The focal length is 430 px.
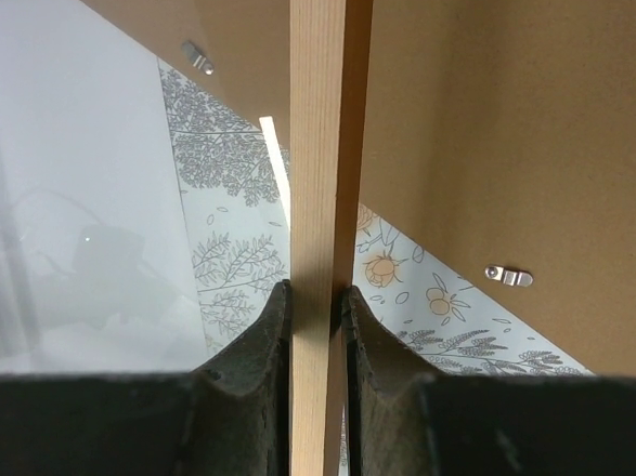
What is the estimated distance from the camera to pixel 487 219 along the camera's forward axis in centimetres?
21.2

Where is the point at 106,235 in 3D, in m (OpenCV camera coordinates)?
(-0.154, -0.002, 0.311)

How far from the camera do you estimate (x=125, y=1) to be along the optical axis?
0.243 m

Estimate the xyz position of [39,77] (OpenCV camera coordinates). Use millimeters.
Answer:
(-185, -107, 285)

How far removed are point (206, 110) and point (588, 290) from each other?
0.745 ft

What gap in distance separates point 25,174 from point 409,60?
291 millimetres

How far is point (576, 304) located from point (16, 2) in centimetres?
37.4

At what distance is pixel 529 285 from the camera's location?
0.215m

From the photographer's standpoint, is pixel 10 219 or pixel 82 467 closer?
pixel 82 467

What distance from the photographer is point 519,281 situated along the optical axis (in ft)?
0.705

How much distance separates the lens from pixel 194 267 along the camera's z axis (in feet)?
0.956

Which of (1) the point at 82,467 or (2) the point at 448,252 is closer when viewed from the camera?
(1) the point at 82,467

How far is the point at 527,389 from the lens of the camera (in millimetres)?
34

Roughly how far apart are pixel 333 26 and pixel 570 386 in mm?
93

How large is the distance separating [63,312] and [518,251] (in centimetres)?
35.3

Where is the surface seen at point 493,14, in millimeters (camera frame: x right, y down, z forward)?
(76, -97, 183)

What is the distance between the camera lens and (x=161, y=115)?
0.261 meters

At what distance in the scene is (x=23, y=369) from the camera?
1.343 ft

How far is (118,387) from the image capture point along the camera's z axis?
0.113 feet

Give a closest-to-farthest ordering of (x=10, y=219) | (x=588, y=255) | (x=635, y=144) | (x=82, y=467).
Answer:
(x=82, y=467), (x=635, y=144), (x=588, y=255), (x=10, y=219)

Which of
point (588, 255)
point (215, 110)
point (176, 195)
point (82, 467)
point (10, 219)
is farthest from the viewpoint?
point (10, 219)

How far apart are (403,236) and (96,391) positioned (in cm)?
20.8
